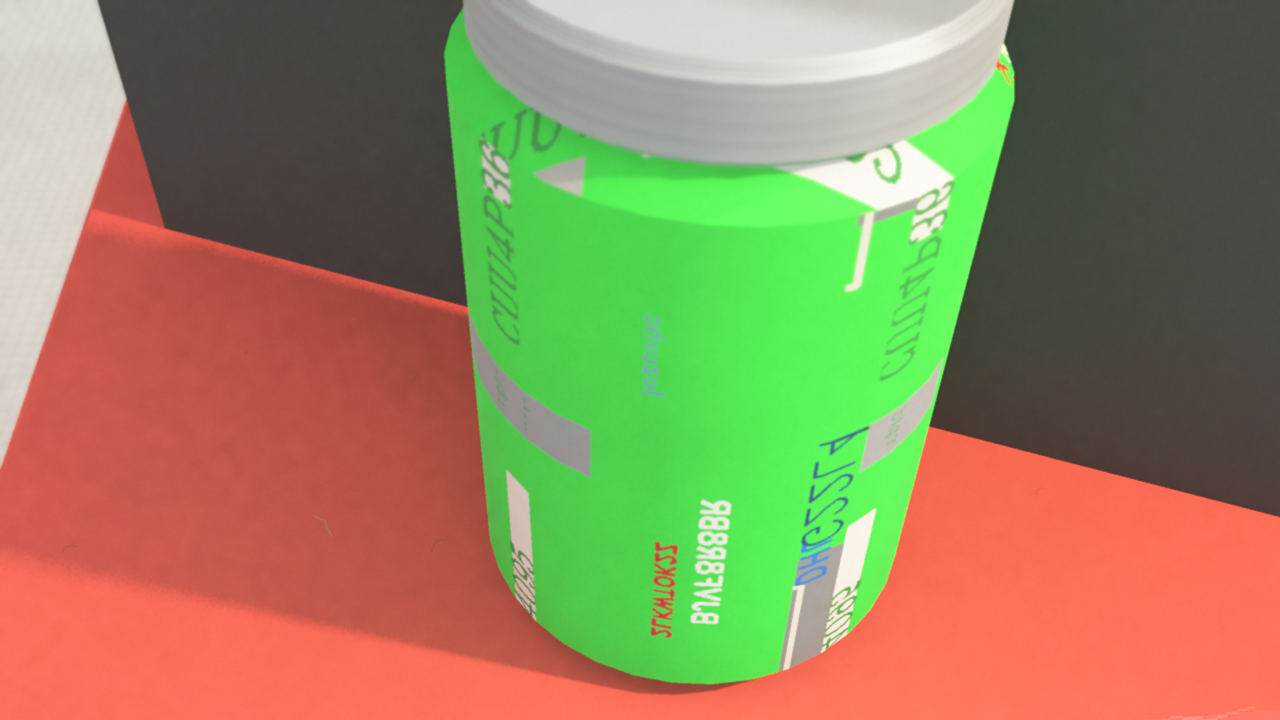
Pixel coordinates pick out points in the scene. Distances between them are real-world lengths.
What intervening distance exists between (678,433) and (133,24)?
0.174 meters

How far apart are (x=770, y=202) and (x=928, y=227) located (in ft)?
0.080

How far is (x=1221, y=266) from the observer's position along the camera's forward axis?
9.22 inches

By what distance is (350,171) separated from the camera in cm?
29.2

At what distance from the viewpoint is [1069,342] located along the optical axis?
25.7 centimetres

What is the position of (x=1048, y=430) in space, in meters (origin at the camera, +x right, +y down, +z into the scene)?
(0.086, 0.015, 0.274)

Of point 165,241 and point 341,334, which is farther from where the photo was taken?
point 165,241

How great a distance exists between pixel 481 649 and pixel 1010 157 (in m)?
0.132

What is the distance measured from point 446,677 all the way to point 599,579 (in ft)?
0.137

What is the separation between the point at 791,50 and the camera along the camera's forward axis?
150 millimetres

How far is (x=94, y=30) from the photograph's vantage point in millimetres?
1981

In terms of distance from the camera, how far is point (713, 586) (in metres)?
0.210

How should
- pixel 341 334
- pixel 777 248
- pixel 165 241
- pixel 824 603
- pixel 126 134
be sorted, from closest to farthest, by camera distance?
pixel 777 248, pixel 824 603, pixel 341 334, pixel 165 241, pixel 126 134

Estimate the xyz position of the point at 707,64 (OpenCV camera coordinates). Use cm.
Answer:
(0.8, -3.4, 14.8)

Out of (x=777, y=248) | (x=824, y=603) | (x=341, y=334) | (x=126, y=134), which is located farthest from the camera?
(x=126, y=134)

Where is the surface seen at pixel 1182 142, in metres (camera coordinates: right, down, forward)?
(0.092, -0.037, 0.221)

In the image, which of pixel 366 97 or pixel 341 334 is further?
pixel 341 334

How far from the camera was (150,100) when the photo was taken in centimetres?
29.9

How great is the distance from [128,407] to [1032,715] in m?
0.196

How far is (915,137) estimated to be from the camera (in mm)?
164

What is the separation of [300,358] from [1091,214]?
0.172 m

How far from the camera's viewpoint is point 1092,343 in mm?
255

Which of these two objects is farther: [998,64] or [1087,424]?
[1087,424]
